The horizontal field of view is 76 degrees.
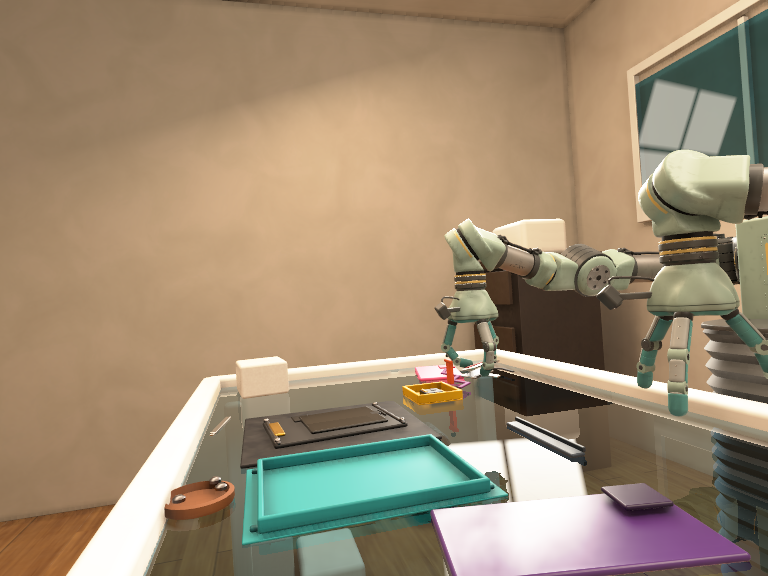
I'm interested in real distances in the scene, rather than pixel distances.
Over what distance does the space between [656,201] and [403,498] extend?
1.516 ft

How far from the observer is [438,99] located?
120.10 inches

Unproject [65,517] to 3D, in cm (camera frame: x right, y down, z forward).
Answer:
(-157.6, 113.6, 242.3)

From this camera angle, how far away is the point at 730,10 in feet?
6.981

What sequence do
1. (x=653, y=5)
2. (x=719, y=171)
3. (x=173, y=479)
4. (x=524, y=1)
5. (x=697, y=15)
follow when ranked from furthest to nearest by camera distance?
(x=524, y=1)
(x=653, y=5)
(x=697, y=15)
(x=173, y=479)
(x=719, y=171)

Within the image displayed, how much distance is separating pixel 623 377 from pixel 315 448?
735 mm

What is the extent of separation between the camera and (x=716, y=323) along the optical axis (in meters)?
0.960

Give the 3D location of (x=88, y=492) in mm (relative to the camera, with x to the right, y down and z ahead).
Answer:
(-1516, 1049, 2513)

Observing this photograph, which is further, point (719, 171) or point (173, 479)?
point (173, 479)

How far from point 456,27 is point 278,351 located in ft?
7.507

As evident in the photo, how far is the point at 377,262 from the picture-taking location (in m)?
2.926

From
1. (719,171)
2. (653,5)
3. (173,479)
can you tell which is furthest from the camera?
(653,5)

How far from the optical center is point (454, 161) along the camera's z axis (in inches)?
120.74

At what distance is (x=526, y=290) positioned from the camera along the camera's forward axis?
2.505m

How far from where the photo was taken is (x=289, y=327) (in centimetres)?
278.7

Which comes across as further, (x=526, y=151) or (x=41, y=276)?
(x=526, y=151)

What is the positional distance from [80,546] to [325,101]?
99.53 inches

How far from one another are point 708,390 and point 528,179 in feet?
5.205

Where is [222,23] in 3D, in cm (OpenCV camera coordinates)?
(-90.3, -147.9, 273.8)

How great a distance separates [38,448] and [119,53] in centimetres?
208.5

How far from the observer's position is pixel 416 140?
300.7 cm

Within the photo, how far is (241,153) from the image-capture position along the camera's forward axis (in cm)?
274.6
